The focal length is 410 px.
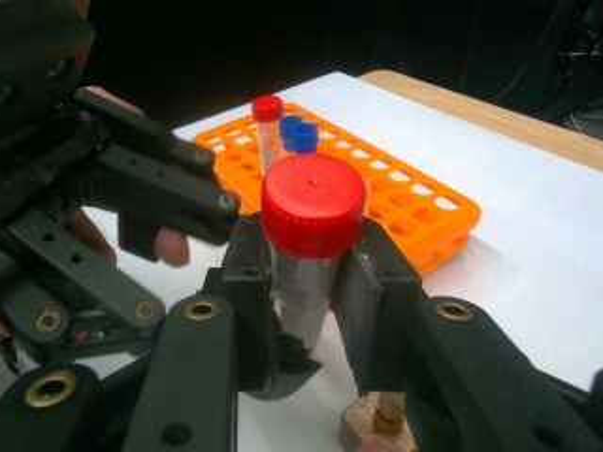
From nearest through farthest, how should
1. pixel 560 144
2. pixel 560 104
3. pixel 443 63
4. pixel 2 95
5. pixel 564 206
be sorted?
pixel 2 95
pixel 564 206
pixel 560 144
pixel 443 63
pixel 560 104

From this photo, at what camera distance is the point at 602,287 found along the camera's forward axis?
0.989ft

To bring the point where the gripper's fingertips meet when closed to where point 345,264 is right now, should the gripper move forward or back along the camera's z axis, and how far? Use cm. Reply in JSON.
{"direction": "back", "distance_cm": 2.5}

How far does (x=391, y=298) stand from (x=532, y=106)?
5.635 feet

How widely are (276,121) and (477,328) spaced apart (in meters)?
0.224

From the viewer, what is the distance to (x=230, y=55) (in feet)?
3.798

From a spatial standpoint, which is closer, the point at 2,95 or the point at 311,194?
the point at 311,194

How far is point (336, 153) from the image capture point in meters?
0.363

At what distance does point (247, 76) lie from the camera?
123.4 centimetres

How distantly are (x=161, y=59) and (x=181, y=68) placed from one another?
0.068 m

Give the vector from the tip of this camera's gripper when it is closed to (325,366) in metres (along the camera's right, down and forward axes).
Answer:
(0.016, 0.081, 0.146)

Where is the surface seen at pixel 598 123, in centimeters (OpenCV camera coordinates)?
(116.3, -40.5, 172.0)

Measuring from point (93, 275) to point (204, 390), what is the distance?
6.7 centimetres

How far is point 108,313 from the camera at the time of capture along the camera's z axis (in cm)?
10.1

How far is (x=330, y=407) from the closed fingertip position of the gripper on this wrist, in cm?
16.1

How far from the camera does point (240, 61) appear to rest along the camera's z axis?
119.0cm

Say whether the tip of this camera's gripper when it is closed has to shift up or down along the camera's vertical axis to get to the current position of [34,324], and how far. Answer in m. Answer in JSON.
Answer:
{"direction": "down", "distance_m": 0.018}

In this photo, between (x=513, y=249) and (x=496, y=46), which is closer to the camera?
(x=513, y=249)

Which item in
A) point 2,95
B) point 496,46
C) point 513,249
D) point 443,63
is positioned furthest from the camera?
point 443,63

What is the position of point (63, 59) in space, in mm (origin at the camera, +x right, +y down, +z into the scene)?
(-75, -53, 122)

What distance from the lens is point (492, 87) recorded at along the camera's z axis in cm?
150.1

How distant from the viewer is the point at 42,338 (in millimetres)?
92

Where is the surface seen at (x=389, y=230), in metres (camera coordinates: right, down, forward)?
(0.059, 0.003, 0.285)

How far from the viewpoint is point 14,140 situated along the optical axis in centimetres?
11.6

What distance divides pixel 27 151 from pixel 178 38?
102.6 centimetres

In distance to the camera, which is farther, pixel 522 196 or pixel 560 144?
pixel 560 144

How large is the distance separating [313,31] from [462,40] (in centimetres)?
52.4
